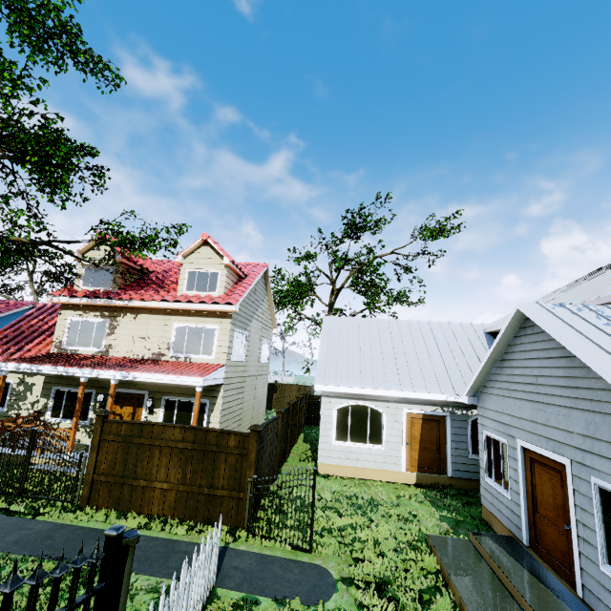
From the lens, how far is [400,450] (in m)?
11.5

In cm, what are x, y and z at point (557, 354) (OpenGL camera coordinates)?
(510, -100, -620)

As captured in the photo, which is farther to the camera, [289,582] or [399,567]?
[399,567]

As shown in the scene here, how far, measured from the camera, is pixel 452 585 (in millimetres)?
5984

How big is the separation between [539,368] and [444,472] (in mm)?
6565

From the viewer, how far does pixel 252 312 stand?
1583 cm

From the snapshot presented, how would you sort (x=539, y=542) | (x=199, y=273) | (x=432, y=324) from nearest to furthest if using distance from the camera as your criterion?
(x=539, y=542) → (x=199, y=273) → (x=432, y=324)

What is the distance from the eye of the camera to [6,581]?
6.68 feet

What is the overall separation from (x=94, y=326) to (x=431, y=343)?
1502 cm

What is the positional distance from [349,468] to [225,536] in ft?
18.5

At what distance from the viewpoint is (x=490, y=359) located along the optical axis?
8.48 m

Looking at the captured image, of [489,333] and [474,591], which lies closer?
[474,591]

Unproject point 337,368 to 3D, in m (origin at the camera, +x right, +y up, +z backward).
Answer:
(1.32, -2.58, -12.61)

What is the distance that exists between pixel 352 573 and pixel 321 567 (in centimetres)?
68

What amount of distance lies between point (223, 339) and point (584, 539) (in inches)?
448

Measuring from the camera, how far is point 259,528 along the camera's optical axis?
739 cm

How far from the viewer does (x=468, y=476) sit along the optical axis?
11.1 meters

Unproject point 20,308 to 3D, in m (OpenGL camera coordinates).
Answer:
(-18.16, -0.21, -19.47)

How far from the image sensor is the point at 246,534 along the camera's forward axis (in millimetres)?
7184

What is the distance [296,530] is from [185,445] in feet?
11.7

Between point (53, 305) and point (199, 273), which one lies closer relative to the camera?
point (199, 273)

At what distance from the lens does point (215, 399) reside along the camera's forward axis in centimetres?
1223

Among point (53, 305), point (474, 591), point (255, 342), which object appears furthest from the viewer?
point (53, 305)
